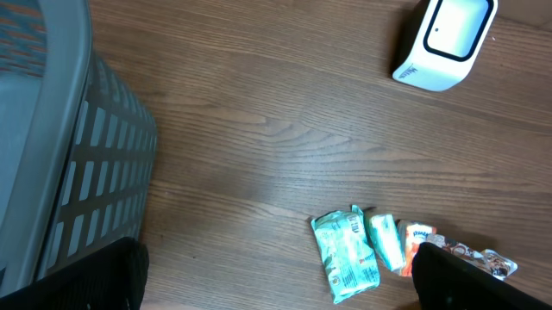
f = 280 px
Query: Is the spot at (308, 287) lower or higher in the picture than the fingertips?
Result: lower
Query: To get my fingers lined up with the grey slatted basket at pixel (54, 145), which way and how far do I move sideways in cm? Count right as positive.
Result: -9.7
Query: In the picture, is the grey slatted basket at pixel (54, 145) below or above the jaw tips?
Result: above
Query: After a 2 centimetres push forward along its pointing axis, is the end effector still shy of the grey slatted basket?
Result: yep
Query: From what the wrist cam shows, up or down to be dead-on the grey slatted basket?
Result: up
